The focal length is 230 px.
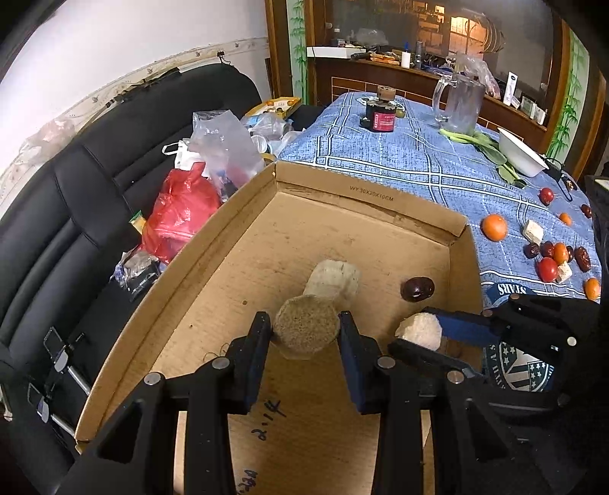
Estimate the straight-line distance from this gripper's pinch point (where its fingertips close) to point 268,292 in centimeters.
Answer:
4.8

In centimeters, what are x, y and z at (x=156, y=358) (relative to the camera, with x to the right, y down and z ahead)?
(-10.5, 7.2, 13.0)

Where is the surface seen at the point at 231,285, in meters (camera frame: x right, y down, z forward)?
(-0.056, 0.022, 0.172)

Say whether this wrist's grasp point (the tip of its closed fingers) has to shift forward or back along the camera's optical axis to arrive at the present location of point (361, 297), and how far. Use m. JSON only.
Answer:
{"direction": "forward", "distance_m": 0.039}

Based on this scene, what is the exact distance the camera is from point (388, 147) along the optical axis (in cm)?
28.4

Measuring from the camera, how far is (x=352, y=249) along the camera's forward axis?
0.20 metres

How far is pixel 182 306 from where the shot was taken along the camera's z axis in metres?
0.15

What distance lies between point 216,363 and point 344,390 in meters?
0.09

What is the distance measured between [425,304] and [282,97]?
1331 millimetres

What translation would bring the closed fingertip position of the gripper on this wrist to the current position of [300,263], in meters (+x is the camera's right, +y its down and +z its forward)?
(-0.003, -0.029, 0.057)

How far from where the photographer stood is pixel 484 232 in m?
0.21

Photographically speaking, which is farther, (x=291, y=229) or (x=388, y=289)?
(x=291, y=229)

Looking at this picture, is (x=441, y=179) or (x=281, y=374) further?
(x=441, y=179)

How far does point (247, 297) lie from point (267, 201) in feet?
0.36

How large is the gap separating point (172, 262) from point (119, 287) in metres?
0.68

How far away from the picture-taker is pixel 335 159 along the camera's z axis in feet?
0.93

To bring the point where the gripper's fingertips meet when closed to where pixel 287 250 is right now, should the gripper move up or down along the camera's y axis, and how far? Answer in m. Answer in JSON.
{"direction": "up", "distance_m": 0.040}

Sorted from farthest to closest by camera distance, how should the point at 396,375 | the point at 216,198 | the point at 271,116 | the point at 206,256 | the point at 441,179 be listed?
1. the point at 271,116
2. the point at 216,198
3. the point at 441,179
4. the point at 206,256
5. the point at 396,375

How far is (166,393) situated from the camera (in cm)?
6.1

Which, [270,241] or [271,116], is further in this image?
[271,116]

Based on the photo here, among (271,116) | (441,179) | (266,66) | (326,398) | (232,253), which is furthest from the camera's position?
(266,66)

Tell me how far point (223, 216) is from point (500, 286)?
27.3 cm

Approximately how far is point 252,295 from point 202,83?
1088 millimetres

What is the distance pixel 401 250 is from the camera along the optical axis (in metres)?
0.20

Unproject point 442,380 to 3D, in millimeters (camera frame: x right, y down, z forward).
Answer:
(49, 45, 64)

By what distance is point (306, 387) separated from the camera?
0.13 metres

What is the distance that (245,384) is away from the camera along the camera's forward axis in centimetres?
7.0
